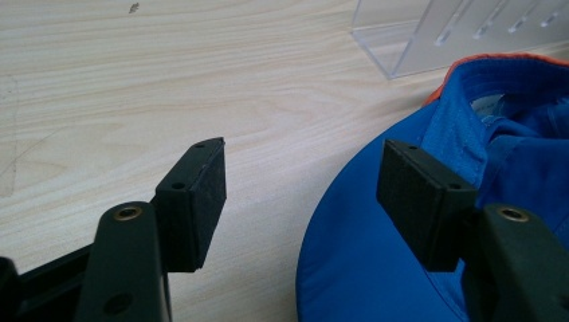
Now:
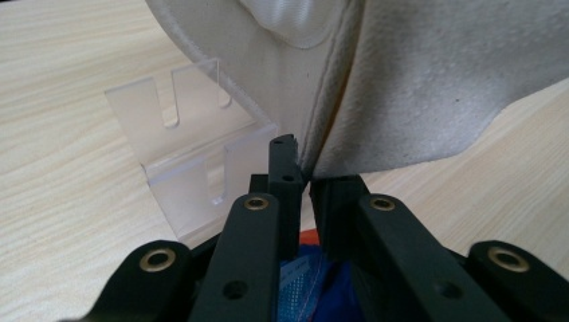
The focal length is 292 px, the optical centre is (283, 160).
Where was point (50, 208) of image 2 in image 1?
[287, 42]
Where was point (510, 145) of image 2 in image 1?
out of view
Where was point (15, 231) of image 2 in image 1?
[268, 49]
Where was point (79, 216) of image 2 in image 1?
[309, 51]
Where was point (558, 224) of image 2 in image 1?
out of view
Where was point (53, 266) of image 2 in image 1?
[299, 74]
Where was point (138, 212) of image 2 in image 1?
[351, 58]
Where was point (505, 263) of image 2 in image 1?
on the gripper
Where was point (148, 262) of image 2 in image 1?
on the gripper
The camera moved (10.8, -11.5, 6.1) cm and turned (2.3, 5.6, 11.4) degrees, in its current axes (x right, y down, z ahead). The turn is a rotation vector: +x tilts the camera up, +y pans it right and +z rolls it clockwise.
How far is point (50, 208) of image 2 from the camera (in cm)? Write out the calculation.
Same point in image 1: (287, 42)
Lens distortion: small
Without the rotation = (287, 42) rotated by (-2.3, -5.6, -11.4) degrees = (237, 59)
Shift in x = 237 - 50 = 187 px
Pixels from centre = 237 - 283 = -46 px
Depth = (focal length * move right - pixels from centre * move ahead) / shift = (292 * 10.8 - (-46) * 6.1) / 187 = (3153.6 - (-280.6)) / 187 = 3434.2 / 187 = 18.4 cm
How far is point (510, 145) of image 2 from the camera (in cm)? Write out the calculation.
Same point in image 1: out of view, so can't triangulate
Depth ≈ 25.0 cm
